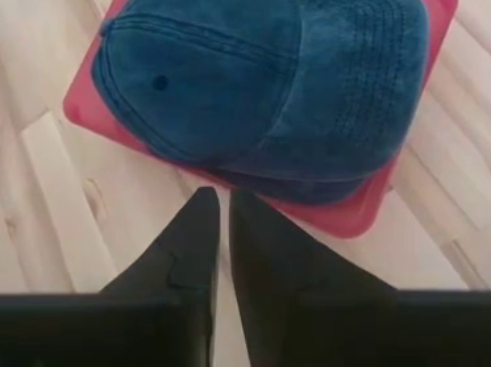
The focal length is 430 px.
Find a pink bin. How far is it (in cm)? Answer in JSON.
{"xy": [342, 217], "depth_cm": 30.6}
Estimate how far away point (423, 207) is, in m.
0.305
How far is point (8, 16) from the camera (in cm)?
50.2
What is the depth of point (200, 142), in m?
0.287
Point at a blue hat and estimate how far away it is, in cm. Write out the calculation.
Pixel: (258, 76)
Edge pixels: (101, 44), (414, 111)
Span in pixels = sqrt((414 - 101)**2 + (111 - 44)**2) = 320 px
Physical span ~ 20.2 cm
Depth = focal length * physical span / span in pixels = 430 * 20.2 / 320 = 27.1 cm
